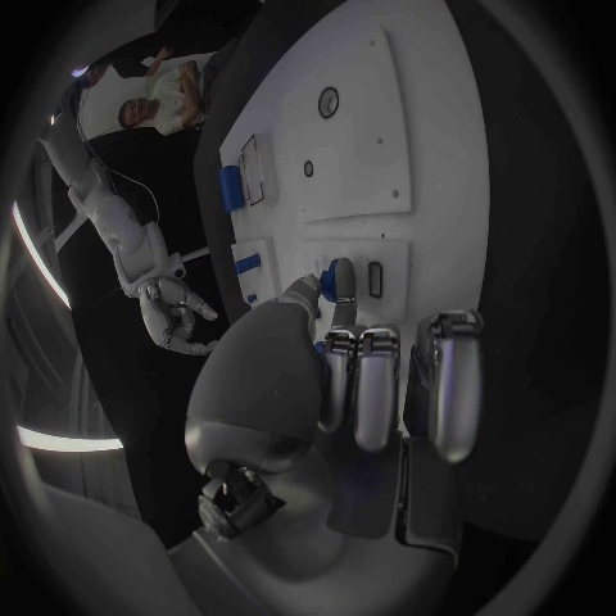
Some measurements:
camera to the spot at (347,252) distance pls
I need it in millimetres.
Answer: The depth at the spot at (347,252) is 145 mm.
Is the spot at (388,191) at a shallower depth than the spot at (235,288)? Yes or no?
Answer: yes
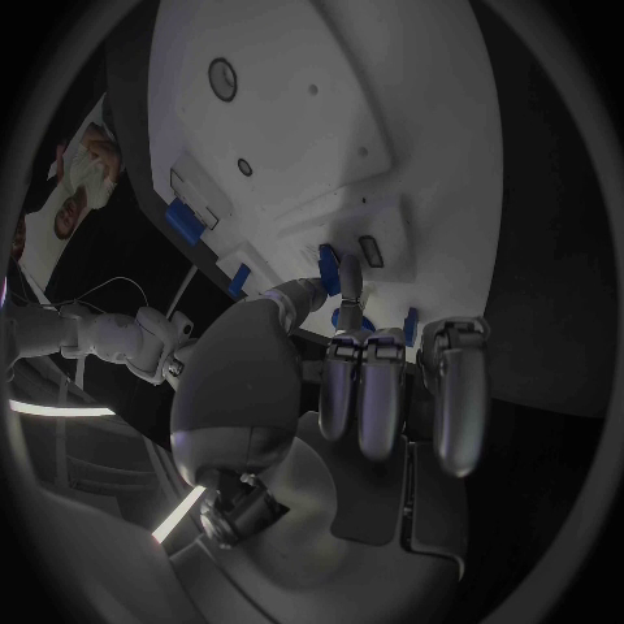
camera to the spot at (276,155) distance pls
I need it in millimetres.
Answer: The depth at the spot at (276,155) is 88 mm.
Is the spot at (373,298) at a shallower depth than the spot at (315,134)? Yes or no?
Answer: no
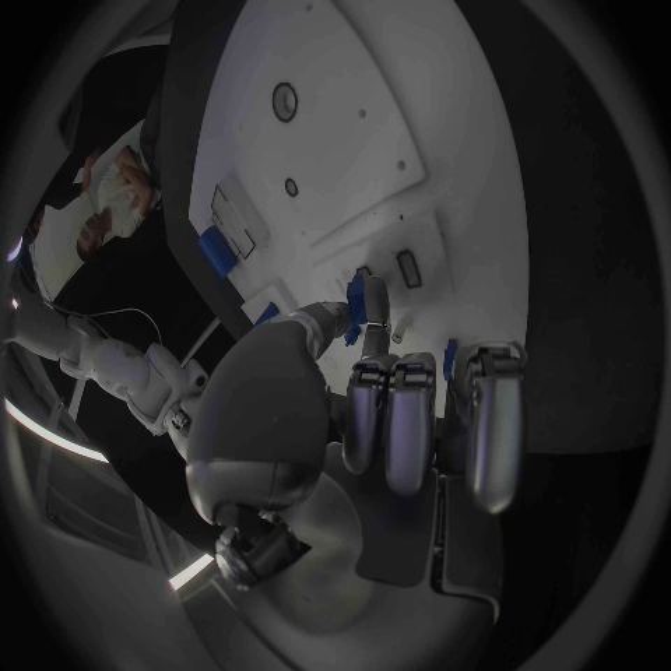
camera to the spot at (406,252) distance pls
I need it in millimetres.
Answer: The depth at the spot at (406,252) is 115 mm.
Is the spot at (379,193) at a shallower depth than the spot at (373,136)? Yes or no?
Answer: no
